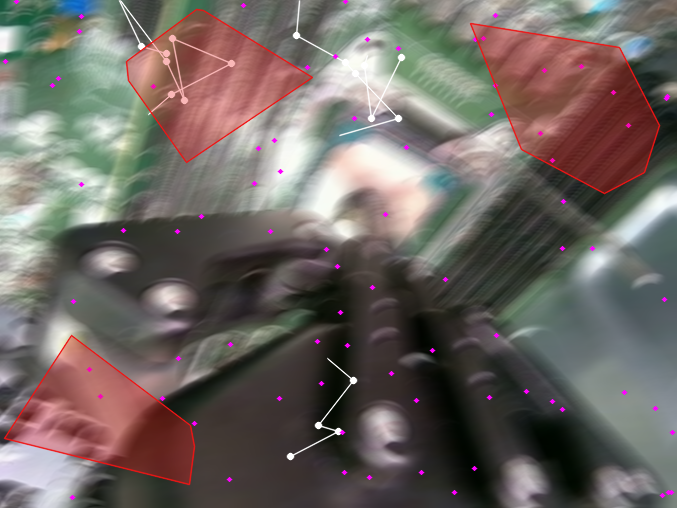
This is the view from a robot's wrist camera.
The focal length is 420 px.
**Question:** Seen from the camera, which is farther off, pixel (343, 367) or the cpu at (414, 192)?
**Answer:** The cpu at (414, 192).

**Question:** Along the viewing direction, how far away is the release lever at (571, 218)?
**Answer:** About 4.4 in.

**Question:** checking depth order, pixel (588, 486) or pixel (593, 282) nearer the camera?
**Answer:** Pixel (588, 486).

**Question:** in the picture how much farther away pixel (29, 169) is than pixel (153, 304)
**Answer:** About 3.8 in.

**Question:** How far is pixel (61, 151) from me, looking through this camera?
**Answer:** About 6.4 in.

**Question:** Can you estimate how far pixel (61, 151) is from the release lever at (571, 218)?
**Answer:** About 7.1 in.

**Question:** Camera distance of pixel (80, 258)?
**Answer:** About 2.8 in.

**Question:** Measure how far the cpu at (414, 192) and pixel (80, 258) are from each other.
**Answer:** About 4.5 in.

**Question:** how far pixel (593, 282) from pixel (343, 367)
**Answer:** About 5.5 in.

